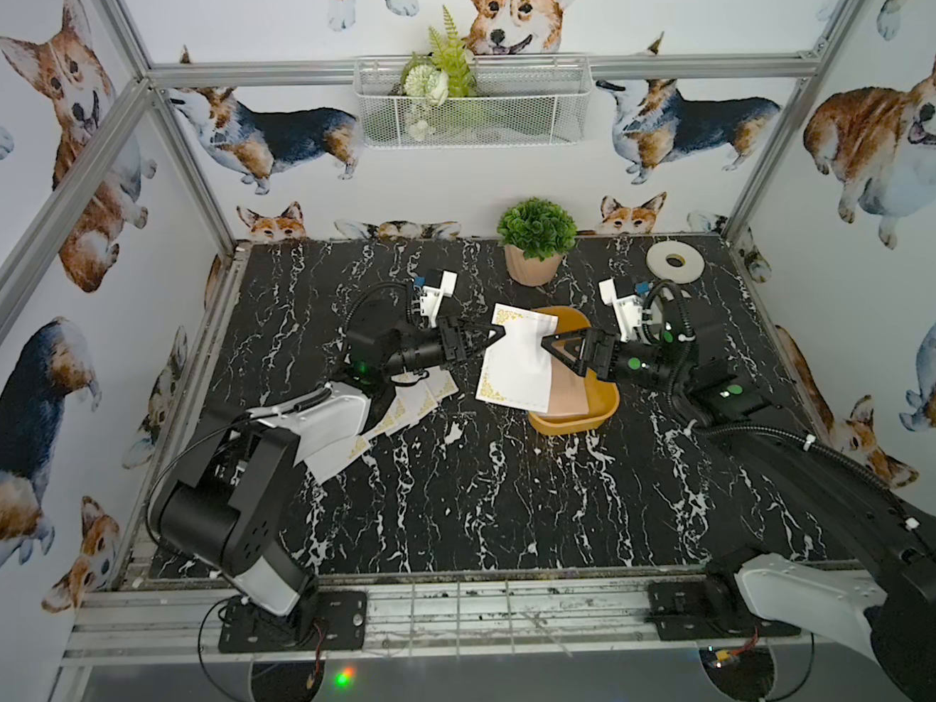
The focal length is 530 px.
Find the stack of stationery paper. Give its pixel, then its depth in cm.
(568, 393), 97.8 cm
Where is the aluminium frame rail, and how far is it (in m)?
(160, 65), 0.938 m
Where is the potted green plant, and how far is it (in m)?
(534, 234), 1.013 m
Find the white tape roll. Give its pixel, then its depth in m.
(657, 256), 1.209 m
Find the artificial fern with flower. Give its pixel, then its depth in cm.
(428, 82), 83.7 cm
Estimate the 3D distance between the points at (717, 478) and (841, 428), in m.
0.266
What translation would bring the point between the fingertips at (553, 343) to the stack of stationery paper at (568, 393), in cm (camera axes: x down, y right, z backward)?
11.3, 6.2, -20.2
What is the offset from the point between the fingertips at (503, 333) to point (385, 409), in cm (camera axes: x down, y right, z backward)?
9.5, -16.5, 7.7
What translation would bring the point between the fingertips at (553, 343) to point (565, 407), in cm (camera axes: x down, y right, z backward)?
13.4, 5.2, -17.8
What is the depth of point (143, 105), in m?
0.920
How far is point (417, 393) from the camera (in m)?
0.964
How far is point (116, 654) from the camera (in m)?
0.736
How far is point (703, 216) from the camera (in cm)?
125.7
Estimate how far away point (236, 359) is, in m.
1.043
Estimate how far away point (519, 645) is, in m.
0.738
